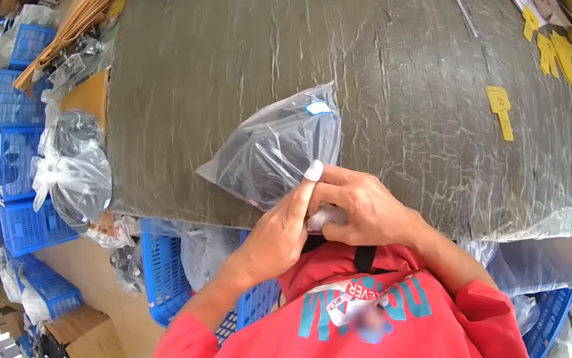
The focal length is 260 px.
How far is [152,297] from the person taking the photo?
789 mm

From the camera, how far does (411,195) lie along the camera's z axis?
363 millimetres

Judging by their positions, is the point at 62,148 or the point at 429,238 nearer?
the point at 429,238

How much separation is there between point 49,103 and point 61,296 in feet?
7.52

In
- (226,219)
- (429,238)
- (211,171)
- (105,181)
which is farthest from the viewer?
(105,181)

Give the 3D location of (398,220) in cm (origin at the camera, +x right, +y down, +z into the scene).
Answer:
(12.3, 4.4, 25.5)

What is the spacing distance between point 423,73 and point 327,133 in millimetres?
202

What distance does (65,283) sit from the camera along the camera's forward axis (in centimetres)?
192.6

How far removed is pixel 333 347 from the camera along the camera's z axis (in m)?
0.19

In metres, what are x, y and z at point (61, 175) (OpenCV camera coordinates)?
(-0.537, -0.017, 0.436)

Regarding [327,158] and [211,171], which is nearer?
[327,158]

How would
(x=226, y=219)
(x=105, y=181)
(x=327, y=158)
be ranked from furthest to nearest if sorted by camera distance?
1. (x=105, y=181)
2. (x=226, y=219)
3. (x=327, y=158)

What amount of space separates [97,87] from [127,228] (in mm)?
575

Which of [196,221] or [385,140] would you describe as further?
[196,221]

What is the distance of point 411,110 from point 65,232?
98.81 inches

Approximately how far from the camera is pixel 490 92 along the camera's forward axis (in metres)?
0.31

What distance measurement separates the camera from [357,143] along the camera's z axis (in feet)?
1.25

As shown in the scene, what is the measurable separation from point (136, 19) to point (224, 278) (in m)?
0.66

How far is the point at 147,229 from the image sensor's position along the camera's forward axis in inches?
30.53

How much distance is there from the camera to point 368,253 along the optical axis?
0.39m

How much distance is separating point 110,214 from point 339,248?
57.7cm

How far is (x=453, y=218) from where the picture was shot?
1.112 feet

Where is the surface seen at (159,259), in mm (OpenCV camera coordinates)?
(-473, 304, 841)
